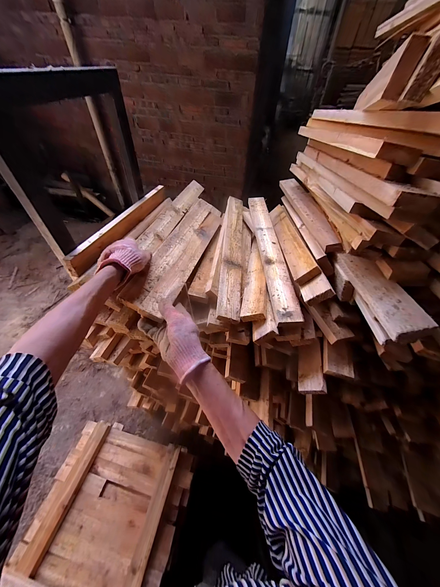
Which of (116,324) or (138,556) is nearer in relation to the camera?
(116,324)

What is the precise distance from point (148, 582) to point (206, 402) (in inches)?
32.87

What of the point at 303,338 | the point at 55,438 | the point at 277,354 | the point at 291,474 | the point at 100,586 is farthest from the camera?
the point at 55,438

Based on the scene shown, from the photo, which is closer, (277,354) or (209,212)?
(277,354)

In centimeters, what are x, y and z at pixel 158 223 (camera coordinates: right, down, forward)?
(-17.6, -20.1, 59.7)

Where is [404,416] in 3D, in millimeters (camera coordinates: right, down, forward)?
(452, 300, 513)

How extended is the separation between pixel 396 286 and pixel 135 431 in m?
1.411

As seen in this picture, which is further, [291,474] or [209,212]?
[209,212]

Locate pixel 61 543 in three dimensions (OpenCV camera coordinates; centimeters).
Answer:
(-54.0, 85.4, 71.4)

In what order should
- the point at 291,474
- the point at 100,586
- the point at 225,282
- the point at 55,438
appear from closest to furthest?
the point at 291,474, the point at 225,282, the point at 100,586, the point at 55,438

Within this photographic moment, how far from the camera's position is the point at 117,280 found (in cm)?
37.4

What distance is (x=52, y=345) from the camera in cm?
25.4

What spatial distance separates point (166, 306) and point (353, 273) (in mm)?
344

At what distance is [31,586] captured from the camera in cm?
62.5

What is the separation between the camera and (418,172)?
0.917ft

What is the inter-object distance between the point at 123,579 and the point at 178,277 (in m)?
1.000

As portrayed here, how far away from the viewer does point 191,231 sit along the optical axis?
2.066ft

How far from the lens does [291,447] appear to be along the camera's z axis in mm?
299

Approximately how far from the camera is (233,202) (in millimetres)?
735

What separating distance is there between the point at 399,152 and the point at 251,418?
41.4cm

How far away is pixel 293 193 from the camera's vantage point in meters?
0.669

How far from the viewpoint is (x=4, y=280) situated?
1.845 meters

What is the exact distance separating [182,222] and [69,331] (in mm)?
454
